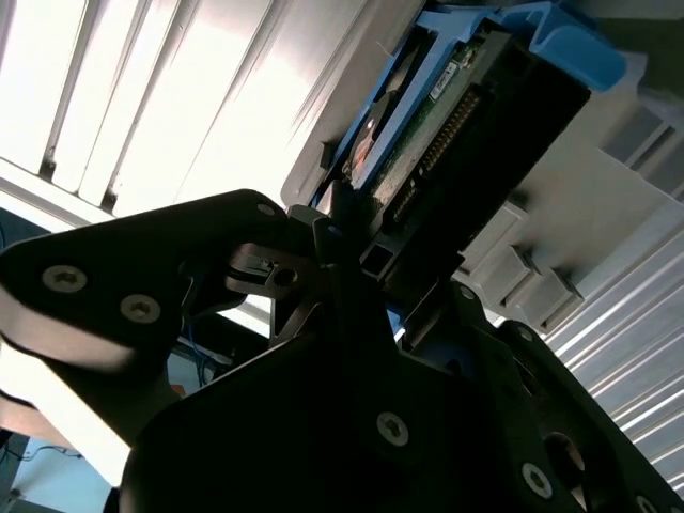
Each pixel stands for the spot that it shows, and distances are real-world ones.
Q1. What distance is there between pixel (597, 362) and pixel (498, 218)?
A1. Somewhere around 17.4 centimeters.

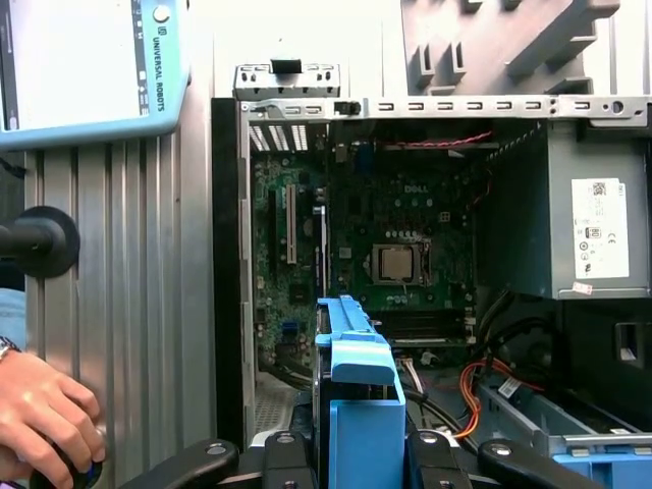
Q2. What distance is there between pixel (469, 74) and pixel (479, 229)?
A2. Somewhere around 18.2 centimeters.

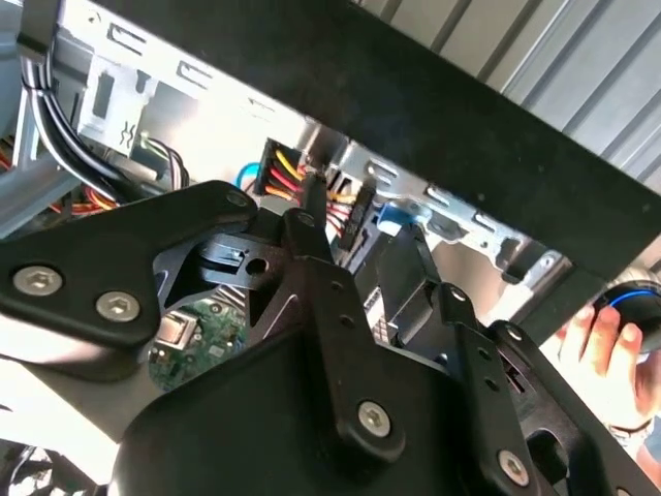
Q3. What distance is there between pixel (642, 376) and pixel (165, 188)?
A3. Somewhere around 45.8 centimeters.

